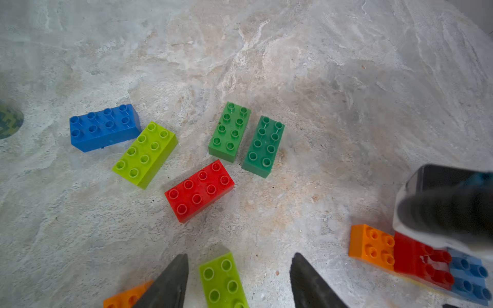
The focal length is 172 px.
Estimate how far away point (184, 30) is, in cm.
27.4
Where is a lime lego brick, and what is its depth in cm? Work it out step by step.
Pixel: (223, 283)
Opposite edges: (204, 291), (240, 279)
Size in the image = sqrt((240 - 204)**2 + (291 - 279)**2) = 38 px
True size ~ 3.0 cm
Distance = focal length * true size / size in the image = 172 * 3.0 / 38 = 13.6 cm
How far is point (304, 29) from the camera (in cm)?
30.2
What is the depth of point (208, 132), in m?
0.213
